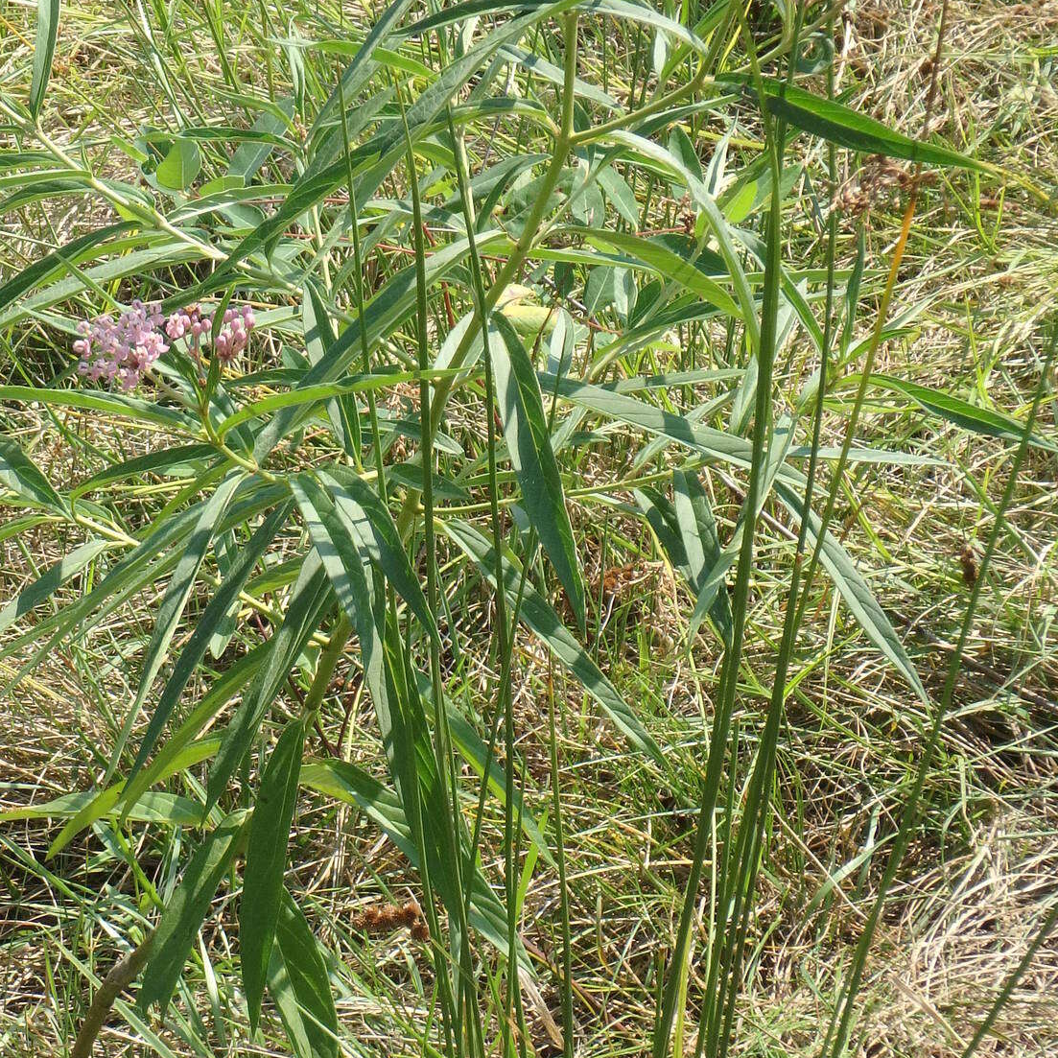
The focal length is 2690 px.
1. Measure the straight-line distance from the lance-shaped leaf seen at (534, 458) to point (978, 939).
A: 66.1 cm B: 39.6 cm C: 23.8 cm D: 14.3 cm
B
2. Measure the straight-line distance from point (837, 859) to point (1006, 902).
A: 7.4 cm B: 4.5 cm C: 12.3 cm D: 2.7 cm
A
3. Depth-wise, which is further back, the lance-shaped leaf seen at (534, 458) or point (602, 884)?
A: the lance-shaped leaf seen at (534, 458) B: point (602, 884)
B
4. What's the depth to point (978, 939)?
A: 185.8 cm B: 112.7 cm
B
